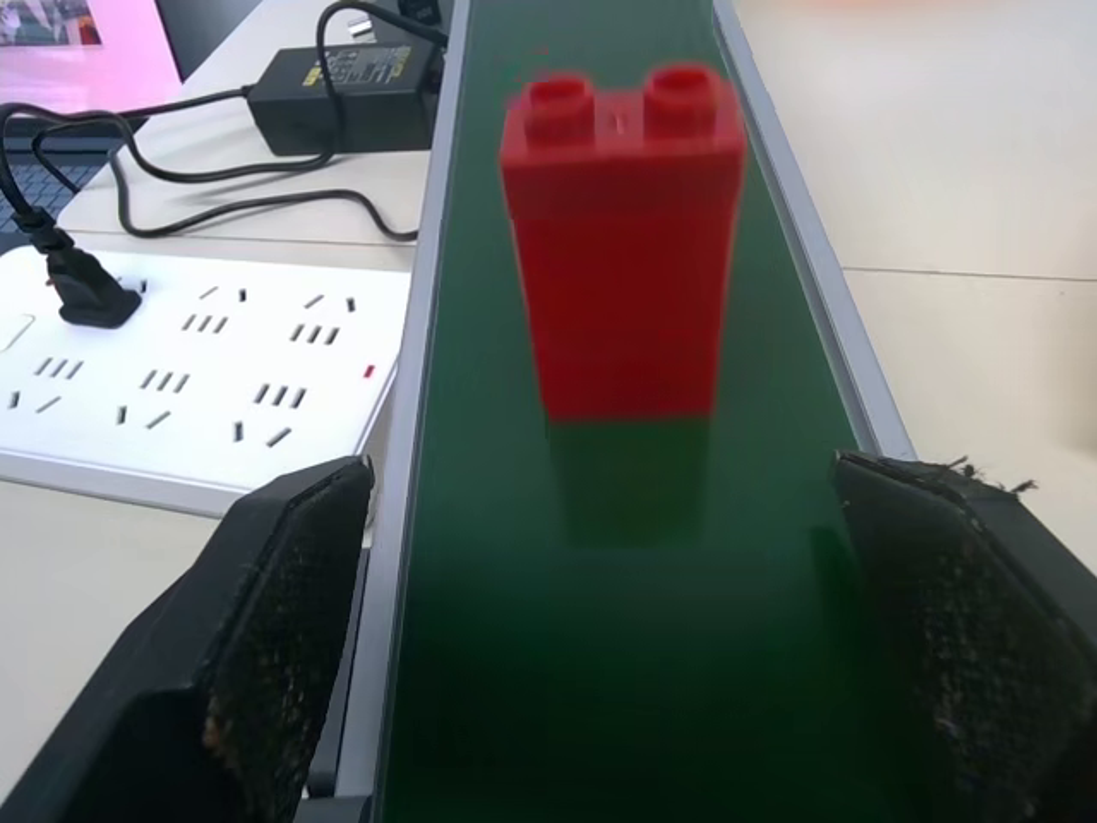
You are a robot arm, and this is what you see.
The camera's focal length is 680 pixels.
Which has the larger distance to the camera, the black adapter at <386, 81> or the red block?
black adapter
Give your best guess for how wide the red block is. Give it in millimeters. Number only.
31
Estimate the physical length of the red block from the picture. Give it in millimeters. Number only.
55
